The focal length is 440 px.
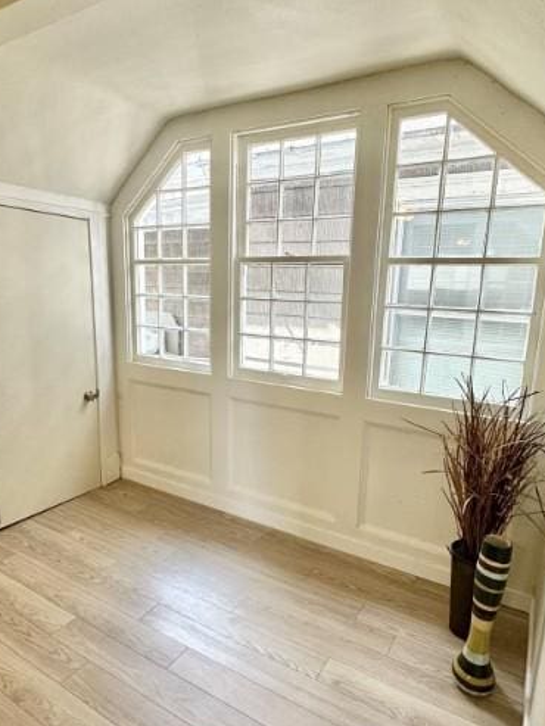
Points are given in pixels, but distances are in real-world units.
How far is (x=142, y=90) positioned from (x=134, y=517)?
2.42 metres

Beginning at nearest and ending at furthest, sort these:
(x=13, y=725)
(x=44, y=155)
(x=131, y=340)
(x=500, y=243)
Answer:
(x=13, y=725) < (x=500, y=243) < (x=44, y=155) < (x=131, y=340)

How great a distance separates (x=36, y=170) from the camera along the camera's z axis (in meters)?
2.55

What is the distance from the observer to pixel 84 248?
293 cm

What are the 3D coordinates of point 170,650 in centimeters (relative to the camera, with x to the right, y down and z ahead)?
(-41, 118, 175)

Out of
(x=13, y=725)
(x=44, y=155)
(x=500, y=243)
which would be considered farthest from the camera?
(x=44, y=155)

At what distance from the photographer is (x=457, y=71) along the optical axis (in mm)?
1950

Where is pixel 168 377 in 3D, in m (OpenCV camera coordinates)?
(-0.69, 0.11, 2.98)

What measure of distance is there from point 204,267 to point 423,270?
1.32m

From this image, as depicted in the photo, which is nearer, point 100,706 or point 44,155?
point 100,706

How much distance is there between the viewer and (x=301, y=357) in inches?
98.4

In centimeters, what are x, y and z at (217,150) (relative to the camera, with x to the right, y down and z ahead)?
(-31, -119, 261)

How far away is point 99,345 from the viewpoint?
308 cm

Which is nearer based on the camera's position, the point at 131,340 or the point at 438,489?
the point at 438,489

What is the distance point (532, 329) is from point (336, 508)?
4.41 feet

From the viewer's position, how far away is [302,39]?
1.84 metres

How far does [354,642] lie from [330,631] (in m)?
0.11

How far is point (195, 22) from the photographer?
176 cm

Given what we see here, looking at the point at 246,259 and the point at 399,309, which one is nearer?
the point at 399,309

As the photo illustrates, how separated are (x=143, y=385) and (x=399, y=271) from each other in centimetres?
189

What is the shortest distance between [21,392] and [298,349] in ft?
5.48

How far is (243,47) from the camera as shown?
193 cm

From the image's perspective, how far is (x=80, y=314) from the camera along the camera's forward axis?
2942 mm
